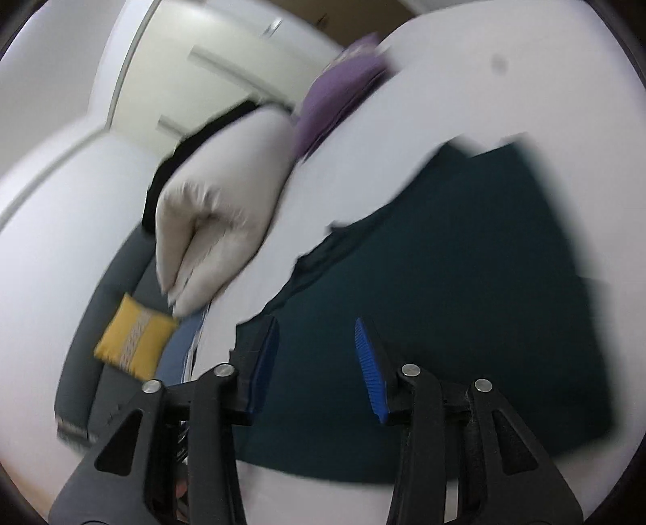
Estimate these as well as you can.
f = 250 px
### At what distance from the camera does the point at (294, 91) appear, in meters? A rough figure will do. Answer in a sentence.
In this image, the depth of the point at (294, 91) is roughly 1.80 meters.

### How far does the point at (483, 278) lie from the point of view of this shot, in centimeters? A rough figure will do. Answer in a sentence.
The depth of the point at (483, 278) is 11 centimeters.

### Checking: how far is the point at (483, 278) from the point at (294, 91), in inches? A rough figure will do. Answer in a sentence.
The distance from the point at (483, 278) to the point at (294, 91) is 89 inches.

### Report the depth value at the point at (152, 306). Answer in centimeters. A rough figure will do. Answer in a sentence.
The distance between the lens and the point at (152, 306) is 136 centimeters.

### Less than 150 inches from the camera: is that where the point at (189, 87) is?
Yes.

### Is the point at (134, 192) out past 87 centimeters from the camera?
Yes.

